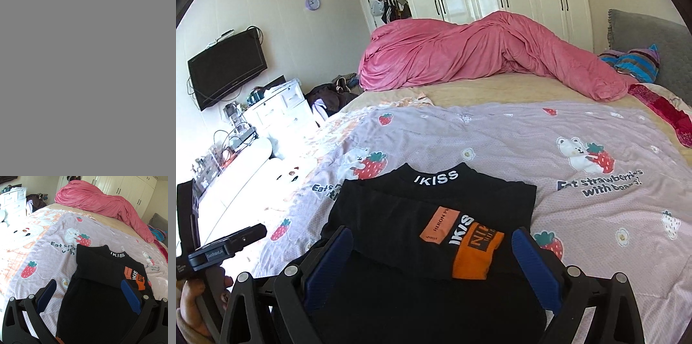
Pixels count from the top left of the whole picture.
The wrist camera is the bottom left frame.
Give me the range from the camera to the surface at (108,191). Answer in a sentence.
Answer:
The camera is 168 cm from the surface at (108,191).
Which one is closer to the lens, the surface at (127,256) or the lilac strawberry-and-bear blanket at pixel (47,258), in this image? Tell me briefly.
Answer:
The lilac strawberry-and-bear blanket at pixel (47,258), I think.
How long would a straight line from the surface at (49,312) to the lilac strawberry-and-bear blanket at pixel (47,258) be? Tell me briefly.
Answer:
Looks like 19 cm.
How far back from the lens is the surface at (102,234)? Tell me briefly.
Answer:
Estimated at 51 cm.
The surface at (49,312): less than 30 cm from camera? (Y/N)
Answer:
Y
